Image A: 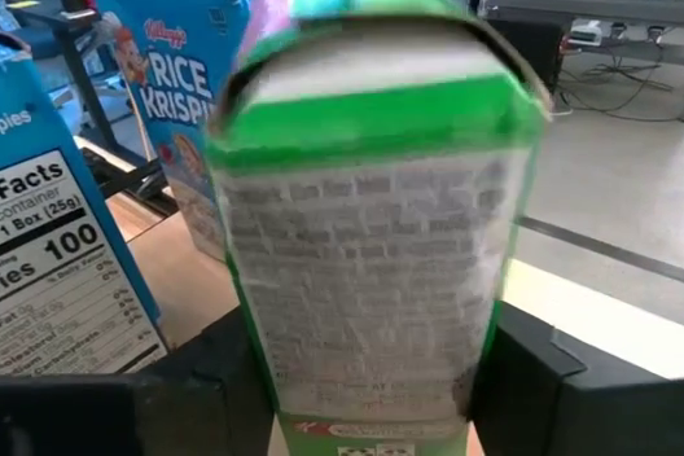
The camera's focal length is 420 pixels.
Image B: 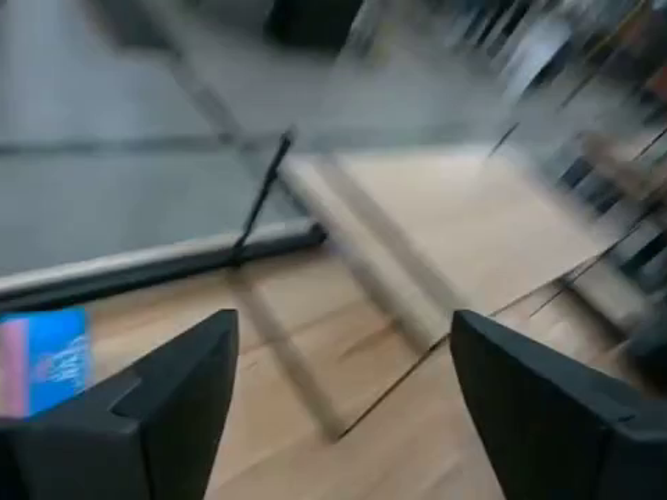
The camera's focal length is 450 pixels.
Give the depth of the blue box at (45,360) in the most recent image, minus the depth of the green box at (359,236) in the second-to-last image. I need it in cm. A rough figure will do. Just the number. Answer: 17
